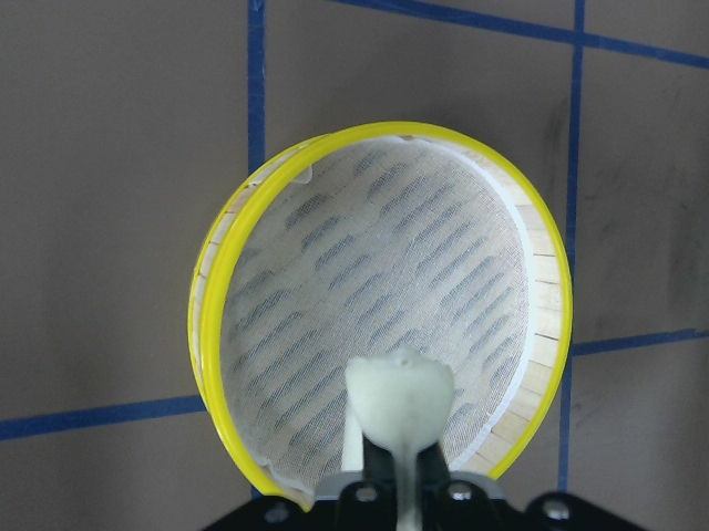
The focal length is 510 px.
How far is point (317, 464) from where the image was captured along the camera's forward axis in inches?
11.76

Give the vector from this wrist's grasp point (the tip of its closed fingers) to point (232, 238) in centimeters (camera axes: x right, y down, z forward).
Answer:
(-6.9, -7.0, 6.9)

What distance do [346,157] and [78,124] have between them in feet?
0.455

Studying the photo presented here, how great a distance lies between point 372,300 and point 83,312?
0.522 ft

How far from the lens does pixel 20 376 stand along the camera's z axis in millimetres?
257

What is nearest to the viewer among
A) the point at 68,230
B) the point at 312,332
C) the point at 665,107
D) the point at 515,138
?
the point at 68,230

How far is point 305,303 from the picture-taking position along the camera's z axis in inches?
11.70

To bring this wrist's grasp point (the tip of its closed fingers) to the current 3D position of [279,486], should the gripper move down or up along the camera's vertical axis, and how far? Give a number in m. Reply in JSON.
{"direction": "down", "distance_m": 0.056}

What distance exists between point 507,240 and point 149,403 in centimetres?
23.4

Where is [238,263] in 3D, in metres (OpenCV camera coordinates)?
(-0.065, 0.000, 0.275)

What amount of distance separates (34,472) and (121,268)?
0.114 metres

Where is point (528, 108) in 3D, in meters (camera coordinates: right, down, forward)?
(0.122, -0.112, 0.368)

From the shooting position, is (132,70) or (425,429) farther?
(132,70)

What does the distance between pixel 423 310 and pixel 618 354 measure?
205 mm

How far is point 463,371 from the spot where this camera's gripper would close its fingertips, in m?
0.182

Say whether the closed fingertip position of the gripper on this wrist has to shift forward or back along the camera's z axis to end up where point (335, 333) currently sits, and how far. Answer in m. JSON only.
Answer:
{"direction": "forward", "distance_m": 0.146}

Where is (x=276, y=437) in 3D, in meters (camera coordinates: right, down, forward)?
(-0.047, 0.098, 0.289)

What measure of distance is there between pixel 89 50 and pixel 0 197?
3.35 inches

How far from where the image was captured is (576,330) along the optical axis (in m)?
0.403

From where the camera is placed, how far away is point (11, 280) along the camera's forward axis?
25.2cm

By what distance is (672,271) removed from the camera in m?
0.443

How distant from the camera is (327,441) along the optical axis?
0.996 feet

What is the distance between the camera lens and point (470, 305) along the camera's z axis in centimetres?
33.3

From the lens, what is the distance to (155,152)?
273 mm

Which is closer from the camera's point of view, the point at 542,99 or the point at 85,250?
the point at 85,250

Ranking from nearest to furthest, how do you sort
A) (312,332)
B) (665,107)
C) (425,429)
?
1. (425,429)
2. (312,332)
3. (665,107)
